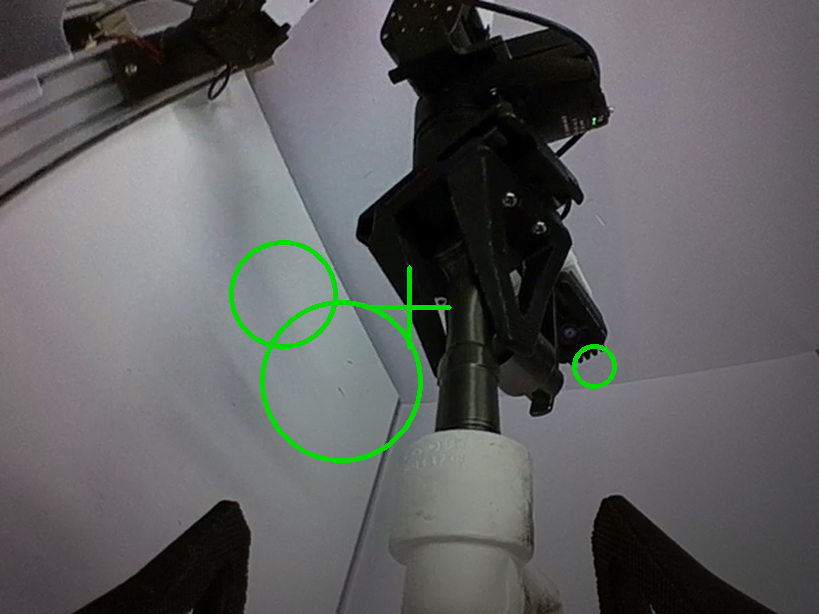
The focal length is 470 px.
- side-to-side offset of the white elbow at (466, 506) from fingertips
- 0.3 inches to the right
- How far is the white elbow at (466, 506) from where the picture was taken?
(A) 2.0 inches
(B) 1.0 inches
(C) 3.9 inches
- (C)
